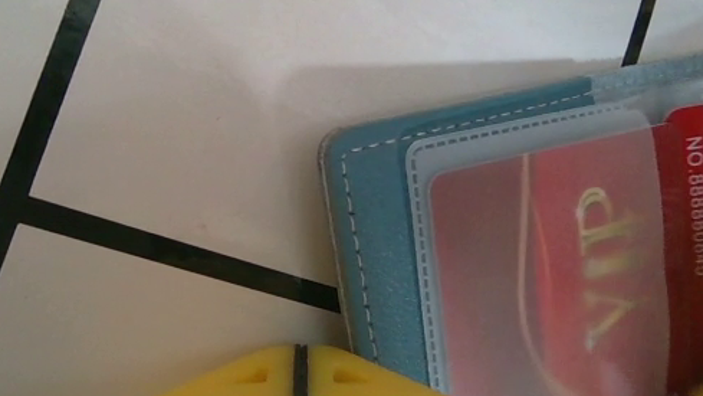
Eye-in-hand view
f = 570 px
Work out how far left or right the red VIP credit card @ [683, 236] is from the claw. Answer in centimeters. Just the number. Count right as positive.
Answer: 7.3
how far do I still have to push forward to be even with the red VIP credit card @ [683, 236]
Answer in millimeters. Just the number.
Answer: 22
